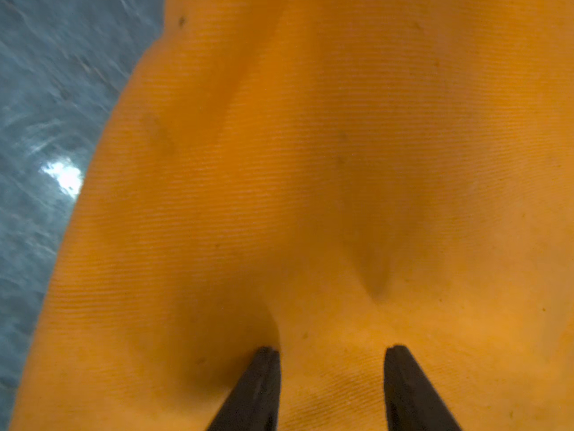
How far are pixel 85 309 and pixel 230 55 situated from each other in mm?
80

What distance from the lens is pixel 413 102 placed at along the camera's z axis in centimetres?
8.9

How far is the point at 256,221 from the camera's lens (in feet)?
0.311

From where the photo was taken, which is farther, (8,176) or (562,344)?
(562,344)

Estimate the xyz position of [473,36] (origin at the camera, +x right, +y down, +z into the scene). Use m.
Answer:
(0.059, -0.053, 0.084)

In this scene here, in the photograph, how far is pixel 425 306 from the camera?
0.374 ft

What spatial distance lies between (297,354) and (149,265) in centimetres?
5.7

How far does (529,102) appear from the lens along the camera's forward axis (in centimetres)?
9.2

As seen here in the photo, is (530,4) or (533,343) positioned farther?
(533,343)

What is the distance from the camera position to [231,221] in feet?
0.309

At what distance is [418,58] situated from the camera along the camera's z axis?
3.32 inches

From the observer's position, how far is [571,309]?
0.126m

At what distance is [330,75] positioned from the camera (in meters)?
0.085

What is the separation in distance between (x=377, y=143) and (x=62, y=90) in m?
0.093

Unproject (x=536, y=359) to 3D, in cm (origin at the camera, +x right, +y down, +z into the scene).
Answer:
(11.5, 6.2, 12.9)

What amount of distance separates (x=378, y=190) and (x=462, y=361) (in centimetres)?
8.3

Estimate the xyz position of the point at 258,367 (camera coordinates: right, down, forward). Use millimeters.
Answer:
(-7, 40, 89)

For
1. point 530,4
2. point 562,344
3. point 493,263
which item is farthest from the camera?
point 562,344

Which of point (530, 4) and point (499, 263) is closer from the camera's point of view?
point (530, 4)

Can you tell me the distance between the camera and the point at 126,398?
107mm

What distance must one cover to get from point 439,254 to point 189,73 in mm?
100

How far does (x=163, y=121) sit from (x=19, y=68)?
0.131 feet

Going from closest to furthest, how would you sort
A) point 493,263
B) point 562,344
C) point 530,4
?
point 530,4
point 493,263
point 562,344
